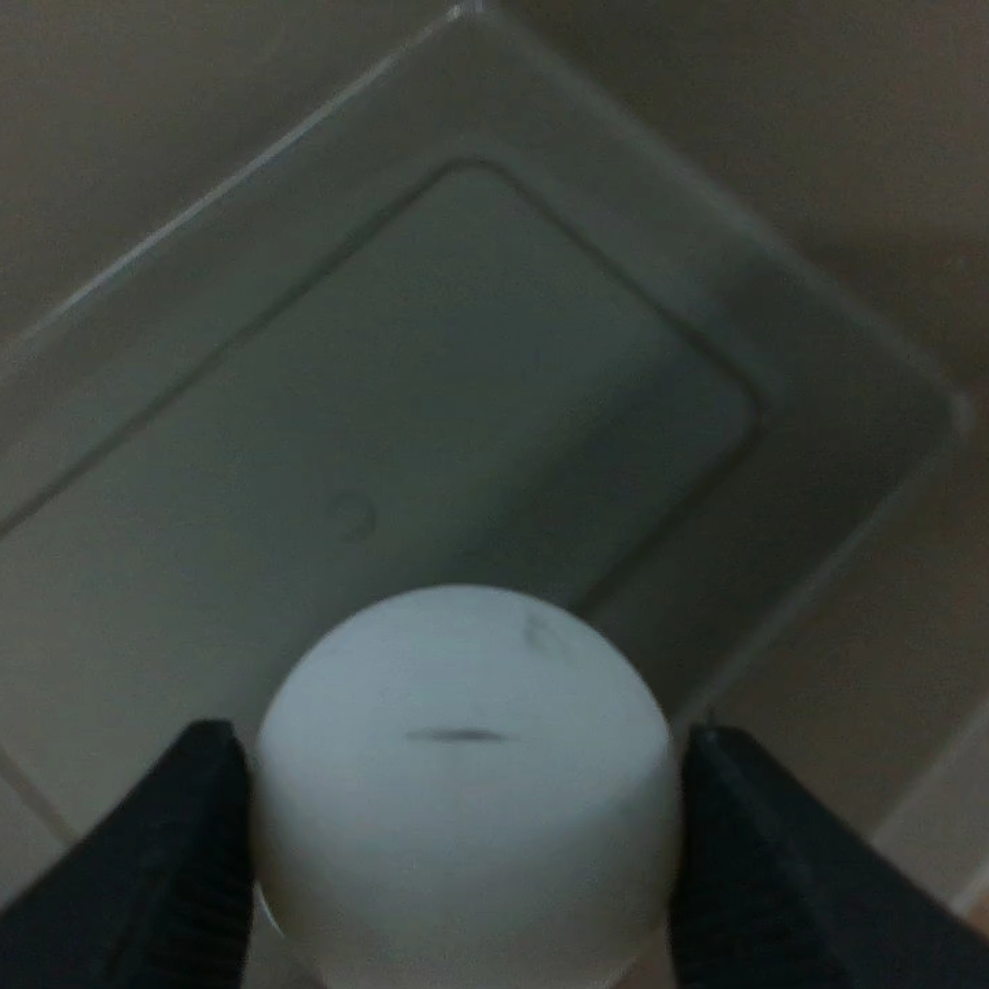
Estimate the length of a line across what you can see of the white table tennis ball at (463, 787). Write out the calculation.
True span: about 3.8 cm
Endpoints: (256, 787), (677, 787)
Span in the image = 677 - 256 = 421 px
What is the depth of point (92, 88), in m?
0.254
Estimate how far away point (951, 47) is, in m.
0.237
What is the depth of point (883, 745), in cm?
19.4
